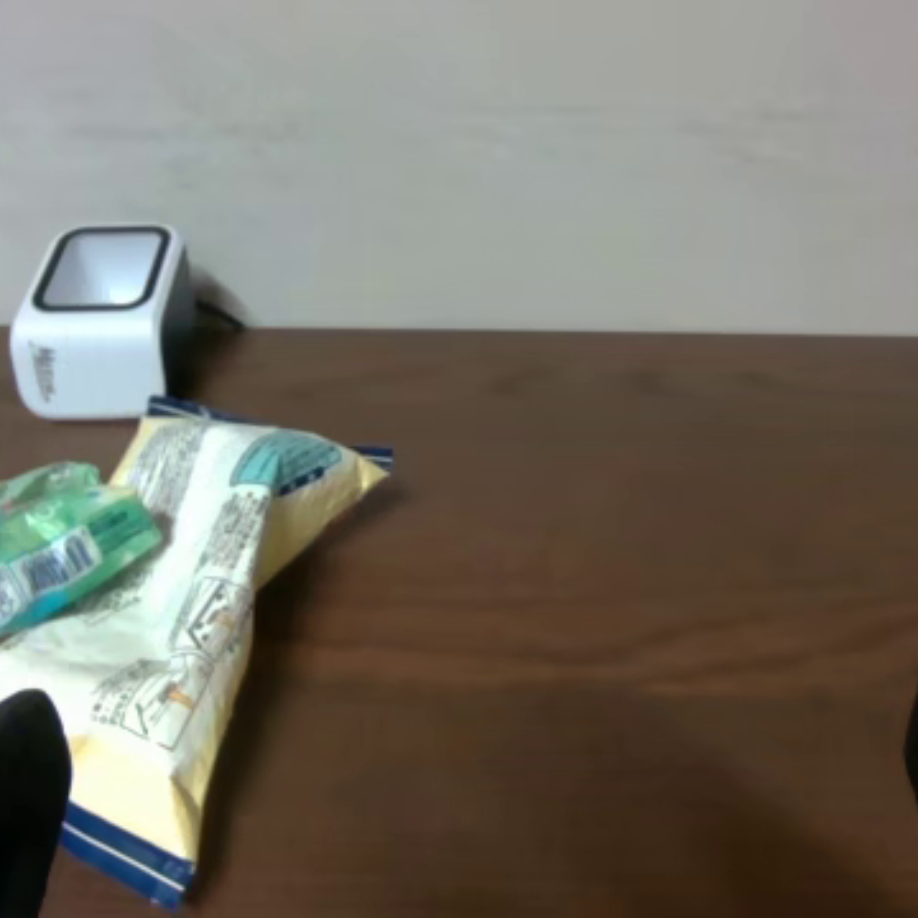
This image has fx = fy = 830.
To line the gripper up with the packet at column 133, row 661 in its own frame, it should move 11.1 centimeters left and 10.2 centimeters down.
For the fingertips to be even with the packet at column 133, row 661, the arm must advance 14.5 centimeters.
